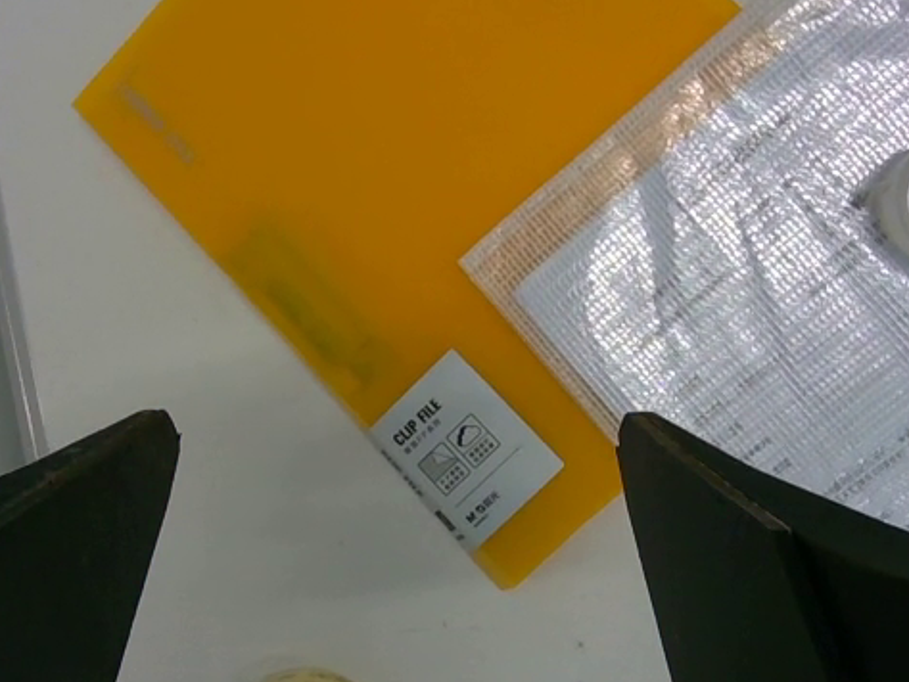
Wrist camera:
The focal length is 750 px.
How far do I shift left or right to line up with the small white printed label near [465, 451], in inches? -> right: 0.9 inches
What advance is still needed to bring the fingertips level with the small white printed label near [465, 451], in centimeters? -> 9.0 centimeters
